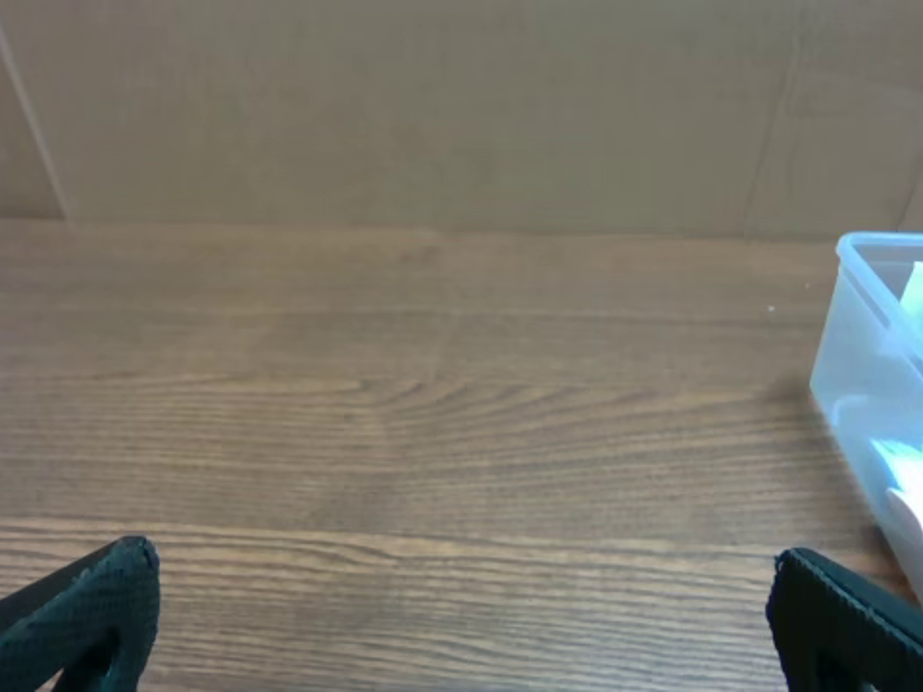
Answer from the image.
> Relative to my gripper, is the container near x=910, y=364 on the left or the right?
right
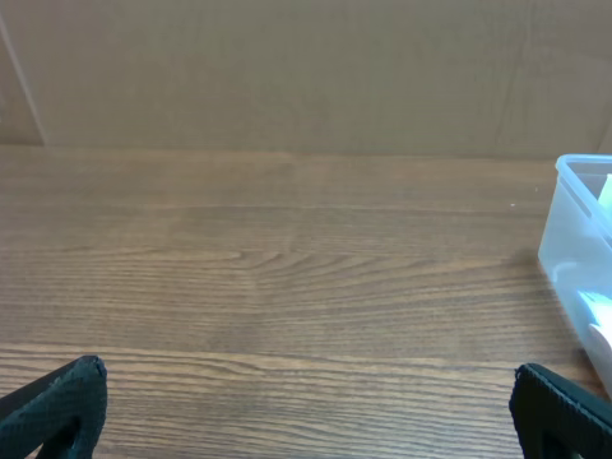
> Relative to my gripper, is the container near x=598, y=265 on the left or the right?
right
